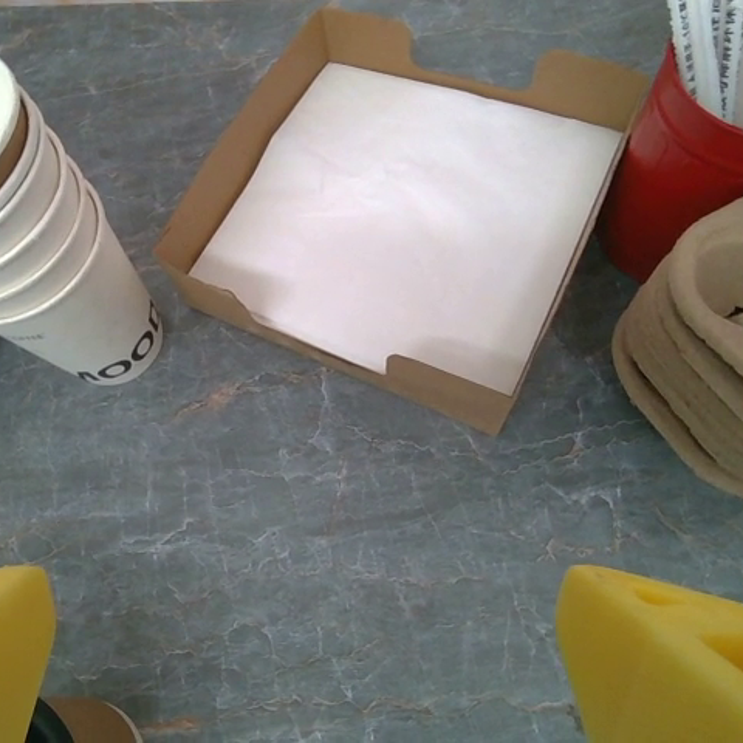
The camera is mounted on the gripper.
find the forward offset of the napkin box at pixel (404,202) from the fingertips along the approach axis
(Unit: centimeters) Reply in plain English.

30 centimeters more.

Which way should the end effector shift to line up with the napkin box at pixel (404,202), left or right? Reply in plain English.

Right, no doubt.

